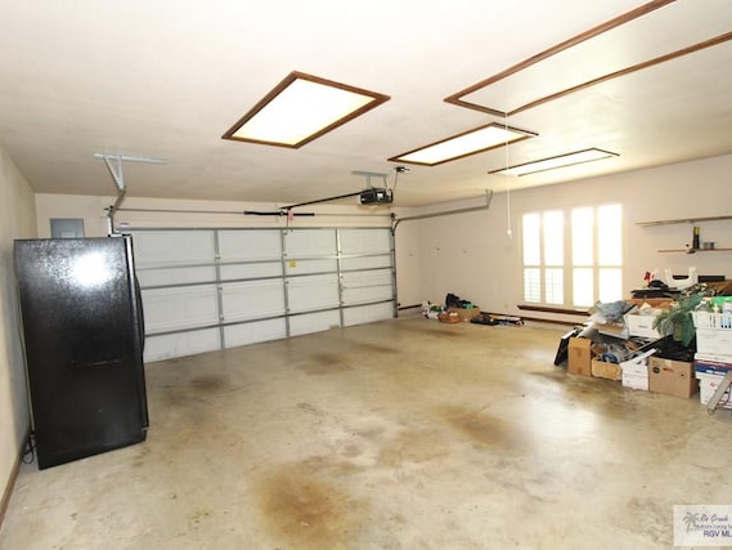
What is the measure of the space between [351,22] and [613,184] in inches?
228

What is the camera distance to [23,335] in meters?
2.83

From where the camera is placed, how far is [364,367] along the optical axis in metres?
5.16

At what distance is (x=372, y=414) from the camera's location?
144 inches

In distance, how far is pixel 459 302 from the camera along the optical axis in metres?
8.20

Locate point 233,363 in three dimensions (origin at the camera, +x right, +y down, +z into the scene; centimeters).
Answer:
(-194, 130, 568)

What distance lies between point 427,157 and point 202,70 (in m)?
2.64

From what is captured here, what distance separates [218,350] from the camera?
655 centimetres

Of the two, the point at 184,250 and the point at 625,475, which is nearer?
the point at 625,475

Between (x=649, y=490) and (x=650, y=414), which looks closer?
(x=649, y=490)

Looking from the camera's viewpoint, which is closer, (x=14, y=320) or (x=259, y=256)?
(x=14, y=320)

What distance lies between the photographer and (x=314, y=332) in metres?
7.65

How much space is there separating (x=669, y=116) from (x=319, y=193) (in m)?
4.45

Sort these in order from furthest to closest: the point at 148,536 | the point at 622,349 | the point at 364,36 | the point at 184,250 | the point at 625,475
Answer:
the point at 184,250 → the point at 622,349 → the point at 625,475 → the point at 148,536 → the point at 364,36

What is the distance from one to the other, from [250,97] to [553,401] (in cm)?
367

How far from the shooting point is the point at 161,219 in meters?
6.10

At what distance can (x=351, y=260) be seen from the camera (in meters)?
8.28

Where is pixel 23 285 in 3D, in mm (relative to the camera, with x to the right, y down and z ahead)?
(-2517, 76, 2825)

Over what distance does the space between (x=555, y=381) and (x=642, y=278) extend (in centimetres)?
273

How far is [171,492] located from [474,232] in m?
6.85

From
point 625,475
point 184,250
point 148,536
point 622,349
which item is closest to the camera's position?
point 148,536

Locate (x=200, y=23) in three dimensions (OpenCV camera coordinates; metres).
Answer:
(-0.70, -1.06, 1.63)

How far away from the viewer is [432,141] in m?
3.57
